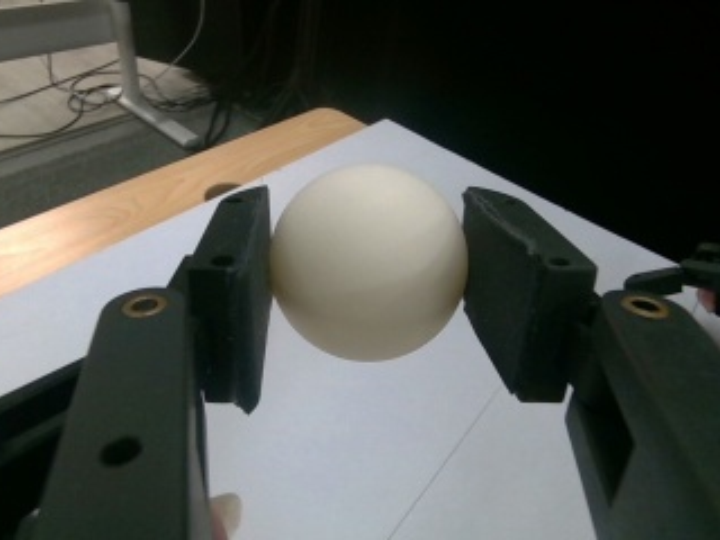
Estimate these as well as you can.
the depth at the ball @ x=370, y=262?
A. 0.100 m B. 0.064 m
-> A
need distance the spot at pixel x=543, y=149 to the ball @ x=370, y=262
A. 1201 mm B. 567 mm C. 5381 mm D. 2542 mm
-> A
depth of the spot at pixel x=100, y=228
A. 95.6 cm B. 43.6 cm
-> B
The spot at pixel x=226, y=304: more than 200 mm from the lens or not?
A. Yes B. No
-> B
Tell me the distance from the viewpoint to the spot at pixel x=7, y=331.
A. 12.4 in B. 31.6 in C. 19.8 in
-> A
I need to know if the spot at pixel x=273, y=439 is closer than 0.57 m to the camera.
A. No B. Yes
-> B
